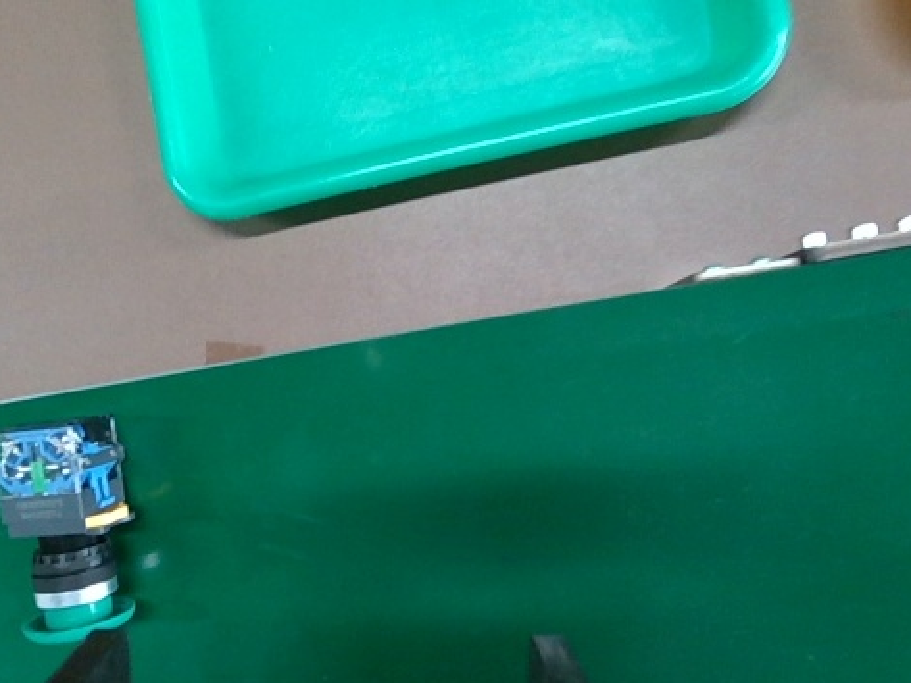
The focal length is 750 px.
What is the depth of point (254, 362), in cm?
27.0
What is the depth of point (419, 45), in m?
0.320
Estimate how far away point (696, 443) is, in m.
0.241
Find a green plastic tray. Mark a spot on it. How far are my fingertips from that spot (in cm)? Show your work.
Where the fingertips would meet: at (334, 659), depth ≈ 16.4 cm
Green plastic tray: at (329, 58), depth ≈ 32.9 cm
Ahead = object depth − fingertip depth = 32.9 − 16.4 = 16.5 cm
Right of the fingertips ≈ -1.3 cm
Down from the fingertips ≈ -20.6 cm
Straight-line distance = √(ahead² + right² + down²) = √(16.5² + (-1.3)² + (-20.6)²) = 26.4 cm
